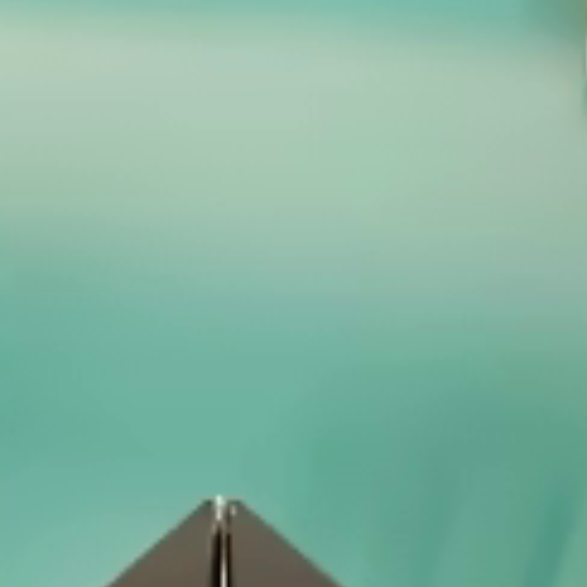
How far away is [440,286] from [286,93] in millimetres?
153

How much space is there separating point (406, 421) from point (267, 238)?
127 millimetres

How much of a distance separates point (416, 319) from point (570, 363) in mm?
75

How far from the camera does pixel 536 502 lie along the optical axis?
1.688 feet

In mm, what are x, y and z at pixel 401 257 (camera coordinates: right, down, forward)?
(55, -18, 579)

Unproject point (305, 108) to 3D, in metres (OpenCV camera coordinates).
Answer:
(0.006, -0.104, 0.634)

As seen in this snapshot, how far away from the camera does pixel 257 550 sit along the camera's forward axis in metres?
0.14

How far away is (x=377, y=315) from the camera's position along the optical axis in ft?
1.86

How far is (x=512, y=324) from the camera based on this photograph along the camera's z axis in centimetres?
55.3

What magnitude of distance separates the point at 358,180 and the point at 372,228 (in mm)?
31

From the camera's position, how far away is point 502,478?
20.54 inches

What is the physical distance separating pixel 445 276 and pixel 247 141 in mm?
140

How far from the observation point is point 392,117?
620 mm

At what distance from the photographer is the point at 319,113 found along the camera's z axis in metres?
0.63

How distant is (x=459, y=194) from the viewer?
0.59 meters

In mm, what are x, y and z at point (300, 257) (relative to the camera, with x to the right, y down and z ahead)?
(3, -19, 588)

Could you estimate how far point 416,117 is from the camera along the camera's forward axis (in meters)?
0.62

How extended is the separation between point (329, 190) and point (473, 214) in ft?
0.25
